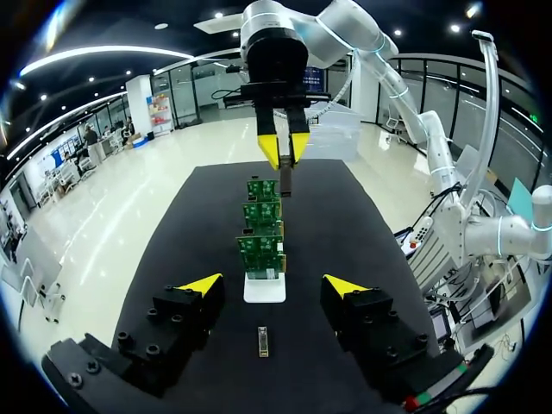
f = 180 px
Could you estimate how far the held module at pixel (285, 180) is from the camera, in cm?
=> About 20.6 centimetres
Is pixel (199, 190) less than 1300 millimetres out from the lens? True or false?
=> True
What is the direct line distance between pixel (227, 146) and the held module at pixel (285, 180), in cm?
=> About 337.0 centimetres
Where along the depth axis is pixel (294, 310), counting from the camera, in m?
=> About 0.297 metres
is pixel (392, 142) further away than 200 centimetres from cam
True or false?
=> True
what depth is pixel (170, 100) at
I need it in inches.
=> About 169.7 inches
